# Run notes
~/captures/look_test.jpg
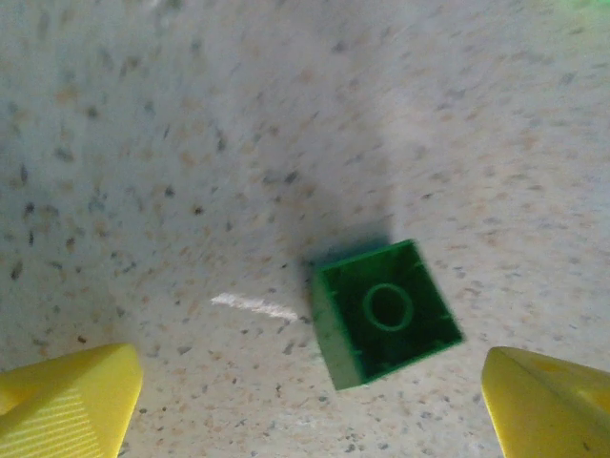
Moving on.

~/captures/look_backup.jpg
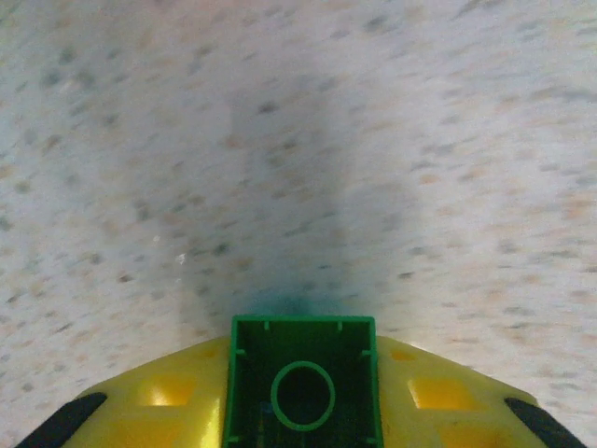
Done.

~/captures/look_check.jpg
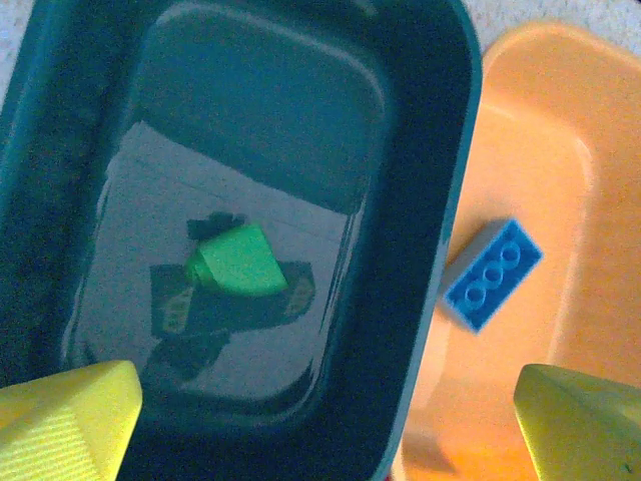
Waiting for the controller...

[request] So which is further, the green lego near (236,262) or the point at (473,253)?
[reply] the point at (473,253)
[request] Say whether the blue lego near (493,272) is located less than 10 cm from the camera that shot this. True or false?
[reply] false
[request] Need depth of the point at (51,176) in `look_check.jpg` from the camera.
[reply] roughly 15.2 cm
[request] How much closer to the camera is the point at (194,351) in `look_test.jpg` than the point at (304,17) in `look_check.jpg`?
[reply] 9.5 cm
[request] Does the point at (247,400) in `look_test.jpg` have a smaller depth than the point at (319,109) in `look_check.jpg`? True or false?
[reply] true
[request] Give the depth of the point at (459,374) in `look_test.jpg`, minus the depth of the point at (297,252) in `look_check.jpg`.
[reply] -5.9 cm
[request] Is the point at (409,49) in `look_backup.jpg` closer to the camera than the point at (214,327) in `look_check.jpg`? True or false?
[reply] true
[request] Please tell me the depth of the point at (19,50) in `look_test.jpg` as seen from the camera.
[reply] roughly 7.1 cm
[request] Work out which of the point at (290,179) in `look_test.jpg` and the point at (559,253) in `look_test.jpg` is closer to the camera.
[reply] the point at (290,179) in `look_test.jpg`
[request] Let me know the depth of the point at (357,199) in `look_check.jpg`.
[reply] roughly 21.9 cm
